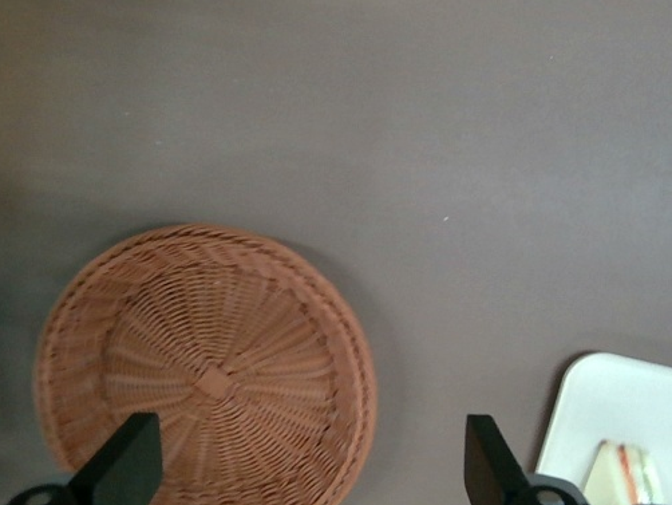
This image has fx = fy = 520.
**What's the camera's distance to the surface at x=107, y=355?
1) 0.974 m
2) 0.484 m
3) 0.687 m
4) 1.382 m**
2) 0.484 m

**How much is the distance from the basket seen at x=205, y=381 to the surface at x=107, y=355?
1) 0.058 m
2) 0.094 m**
2) 0.094 m

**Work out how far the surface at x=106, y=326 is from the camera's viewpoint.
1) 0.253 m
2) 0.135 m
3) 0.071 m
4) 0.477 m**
4) 0.477 m

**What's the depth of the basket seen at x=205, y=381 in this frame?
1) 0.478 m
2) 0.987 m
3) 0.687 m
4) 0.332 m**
1) 0.478 m

